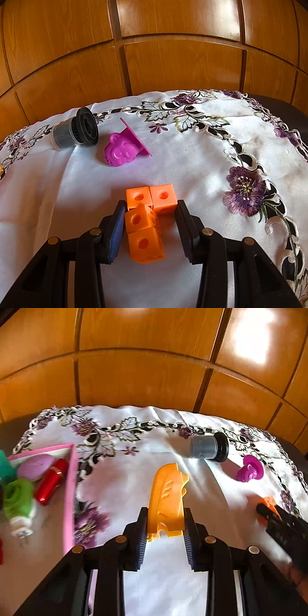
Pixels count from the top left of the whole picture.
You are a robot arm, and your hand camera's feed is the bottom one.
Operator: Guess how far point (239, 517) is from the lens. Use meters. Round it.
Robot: approximately 0.18 m
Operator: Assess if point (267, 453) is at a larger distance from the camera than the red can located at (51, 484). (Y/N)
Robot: Y
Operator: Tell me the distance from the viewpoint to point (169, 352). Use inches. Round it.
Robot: approximately 12 in
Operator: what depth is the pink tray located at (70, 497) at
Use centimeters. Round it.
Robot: approximately 14 cm
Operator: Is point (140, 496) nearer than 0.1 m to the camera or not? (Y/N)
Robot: N
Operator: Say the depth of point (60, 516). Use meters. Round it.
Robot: approximately 0.14 m
